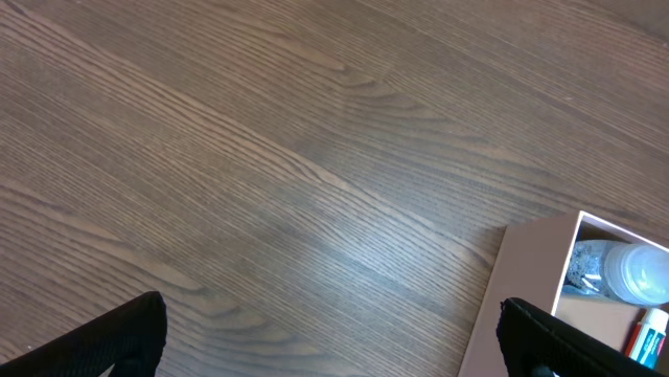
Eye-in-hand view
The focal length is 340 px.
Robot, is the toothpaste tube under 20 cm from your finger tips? no
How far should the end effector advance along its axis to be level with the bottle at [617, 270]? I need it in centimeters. 12.1
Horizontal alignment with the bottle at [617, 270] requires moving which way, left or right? right
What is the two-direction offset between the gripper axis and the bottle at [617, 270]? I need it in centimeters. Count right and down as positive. 20.2, 8.6
